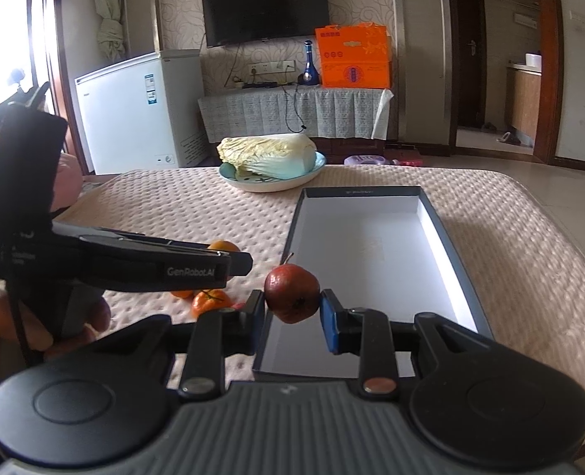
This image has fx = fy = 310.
> the depth at pixel x=255, y=51?
6.4 feet.
> Depth of pixel x=347, y=51 from the viewer?
4.9 feet.
> Tell me which of pixel x=506, y=365 and pixel x=496, y=90 sits nearer to the lens.
Pixel x=506, y=365.
> Say the depth of pixel x=132, y=50.
6.6 feet.
> How much farther off is pixel x=373, y=85 than pixel x=137, y=278?
4.7 feet.
